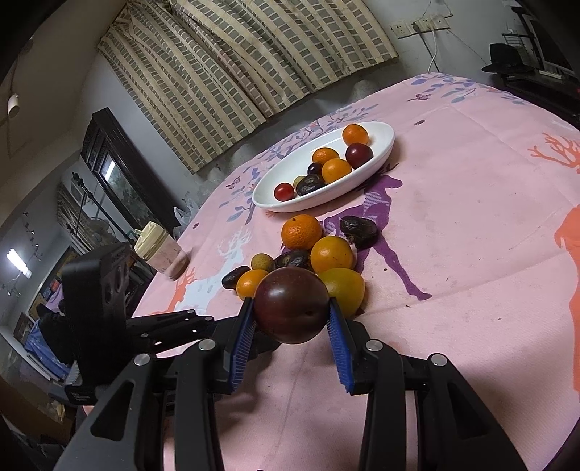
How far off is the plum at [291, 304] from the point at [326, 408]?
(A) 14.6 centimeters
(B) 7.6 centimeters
B

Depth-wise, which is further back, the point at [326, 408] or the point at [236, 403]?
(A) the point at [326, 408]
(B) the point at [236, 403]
B

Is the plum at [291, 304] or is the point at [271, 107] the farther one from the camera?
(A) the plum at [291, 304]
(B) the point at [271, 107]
B

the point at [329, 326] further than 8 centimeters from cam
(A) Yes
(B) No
A

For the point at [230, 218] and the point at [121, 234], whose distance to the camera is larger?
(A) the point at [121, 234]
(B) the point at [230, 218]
A

